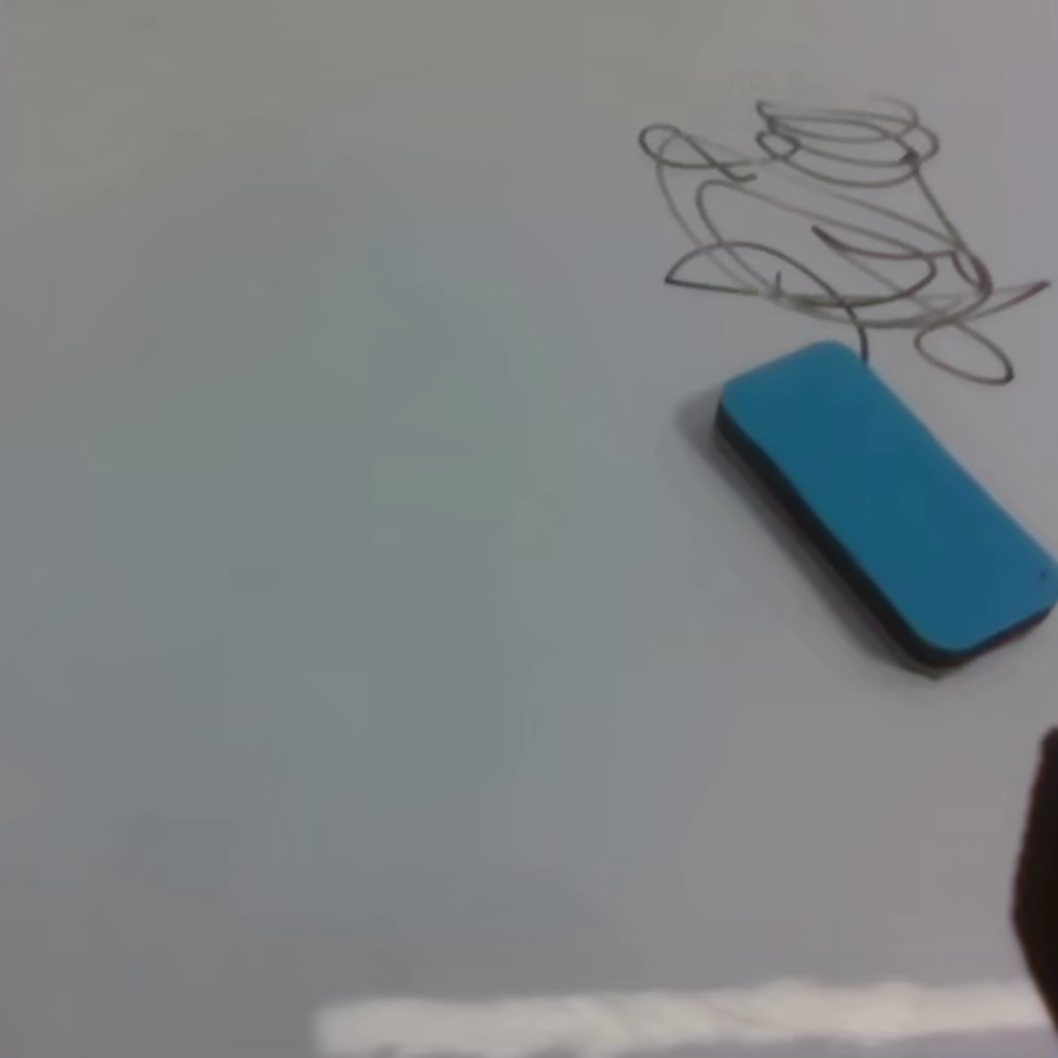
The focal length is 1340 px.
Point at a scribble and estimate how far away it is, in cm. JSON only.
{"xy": [829, 232], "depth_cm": 46.3}
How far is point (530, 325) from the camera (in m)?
0.445
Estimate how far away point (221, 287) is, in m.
0.457
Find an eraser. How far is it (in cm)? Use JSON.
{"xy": [889, 501], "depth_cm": 38.3}
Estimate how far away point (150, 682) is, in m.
0.371
